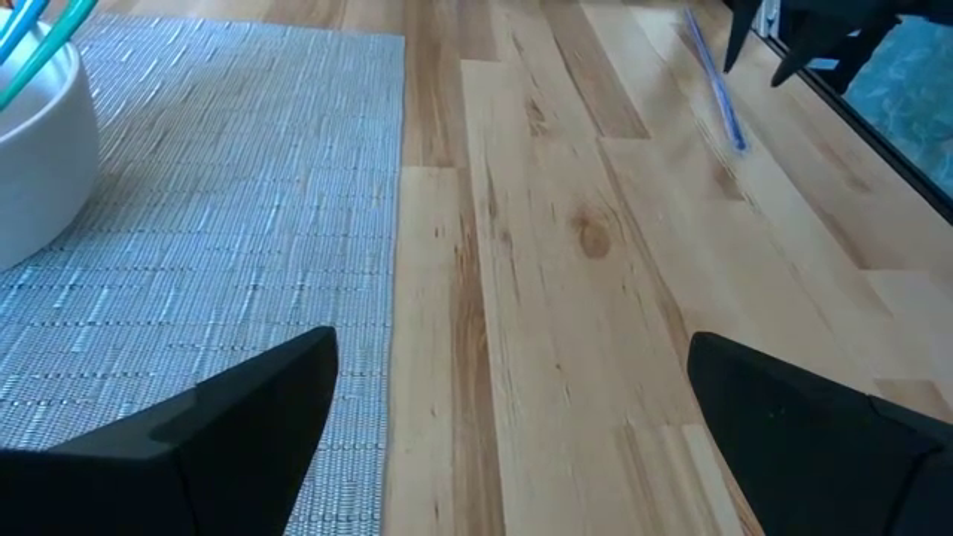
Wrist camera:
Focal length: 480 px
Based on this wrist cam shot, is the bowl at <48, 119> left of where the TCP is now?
yes
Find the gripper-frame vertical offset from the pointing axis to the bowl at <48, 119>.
You'd move 4.8 centimeters up.
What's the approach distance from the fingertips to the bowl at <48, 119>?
That'd be 9.0 centimeters.
